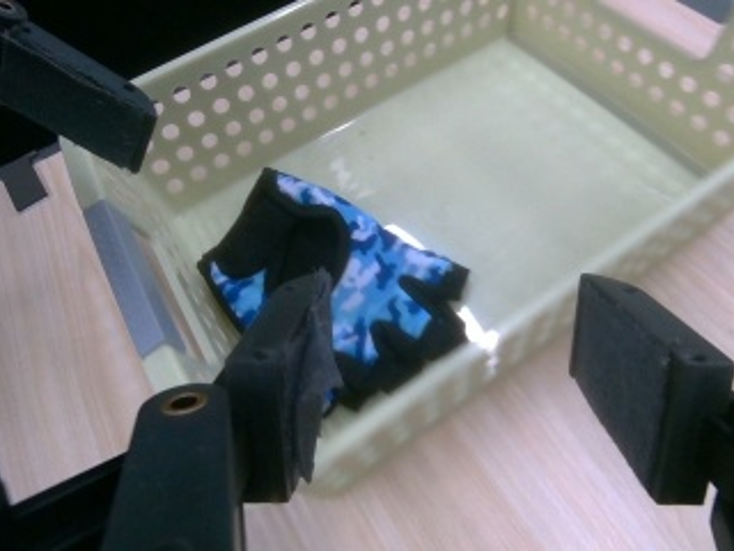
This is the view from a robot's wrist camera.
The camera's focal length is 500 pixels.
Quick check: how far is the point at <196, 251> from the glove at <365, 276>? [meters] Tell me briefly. I'd say 0.113 m.
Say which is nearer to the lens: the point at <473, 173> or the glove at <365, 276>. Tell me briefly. Closer: the glove at <365, 276>
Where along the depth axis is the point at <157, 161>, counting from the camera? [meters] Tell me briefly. About 0.281 m from the camera.
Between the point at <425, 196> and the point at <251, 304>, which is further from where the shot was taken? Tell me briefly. I think the point at <425, 196>.
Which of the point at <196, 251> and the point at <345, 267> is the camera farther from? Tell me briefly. The point at <196, 251>.
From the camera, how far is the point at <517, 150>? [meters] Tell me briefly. The point at <517, 150> sits about 0.292 m away.
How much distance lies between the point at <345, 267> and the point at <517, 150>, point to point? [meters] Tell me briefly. Just about 0.133 m.
